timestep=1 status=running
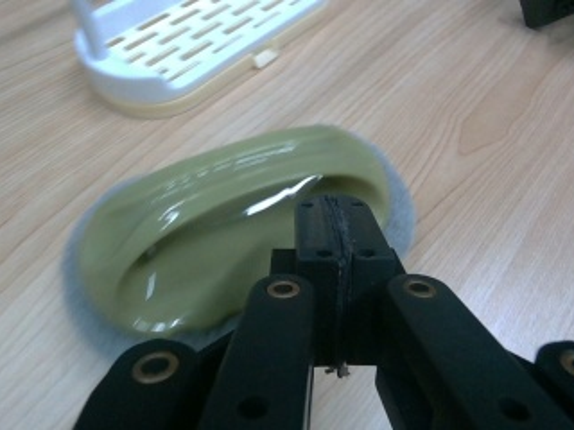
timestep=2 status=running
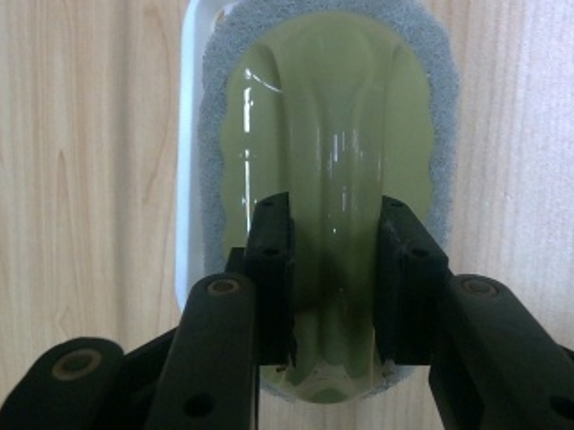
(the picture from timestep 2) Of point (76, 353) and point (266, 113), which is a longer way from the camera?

point (266, 113)

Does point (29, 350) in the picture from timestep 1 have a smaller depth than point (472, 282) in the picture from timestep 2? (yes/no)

No

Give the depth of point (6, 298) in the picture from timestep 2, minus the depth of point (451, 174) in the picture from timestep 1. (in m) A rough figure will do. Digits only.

0.06

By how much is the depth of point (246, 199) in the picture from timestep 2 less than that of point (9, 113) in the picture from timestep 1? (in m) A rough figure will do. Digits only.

0.09

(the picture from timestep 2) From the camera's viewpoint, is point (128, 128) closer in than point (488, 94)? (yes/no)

No

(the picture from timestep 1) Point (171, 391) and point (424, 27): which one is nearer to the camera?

point (171, 391)

